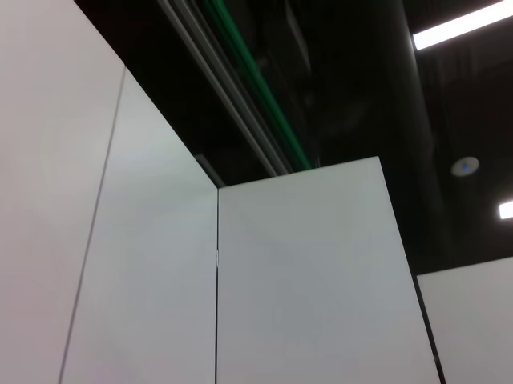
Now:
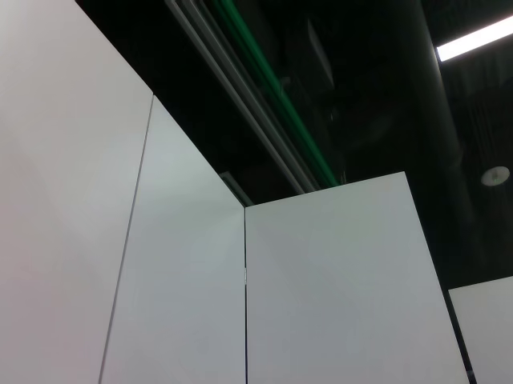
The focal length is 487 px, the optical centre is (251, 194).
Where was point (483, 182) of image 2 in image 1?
[453, 172]
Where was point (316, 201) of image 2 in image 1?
[290, 184]
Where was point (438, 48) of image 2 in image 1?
[415, 36]
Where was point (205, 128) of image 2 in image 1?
[179, 108]
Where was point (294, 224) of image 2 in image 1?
[268, 207]
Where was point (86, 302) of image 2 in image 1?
[49, 282]
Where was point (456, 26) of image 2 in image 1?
[433, 14]
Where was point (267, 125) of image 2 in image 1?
[242, 107]
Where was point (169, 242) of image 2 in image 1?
[139, 221]
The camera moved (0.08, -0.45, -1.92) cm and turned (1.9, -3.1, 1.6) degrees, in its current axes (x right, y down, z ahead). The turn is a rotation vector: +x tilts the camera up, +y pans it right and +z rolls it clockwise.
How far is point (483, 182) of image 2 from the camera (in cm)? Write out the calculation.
In image 1: (453, 172)
Lens distortion: small
With the camera's turn undone = (453, 172) rotated by (-1.9, 3.1, -1.6) degrees = (484, 182)
Disparity in x = 484 - 483 = 1 px, too small to triangulate
Depth ≈ 380.8 cm
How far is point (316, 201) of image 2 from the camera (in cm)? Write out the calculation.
In image 1: (290, 184)
Lens distortion: small
With the camera's turn undone = (290, 184) rotated by (-1.9, 3.1, -1.6) degrees = (317, 199)
Disparity in y = 199 - 201 = -2 px, too small to triangulate
Depth ≈ 117.4 cm
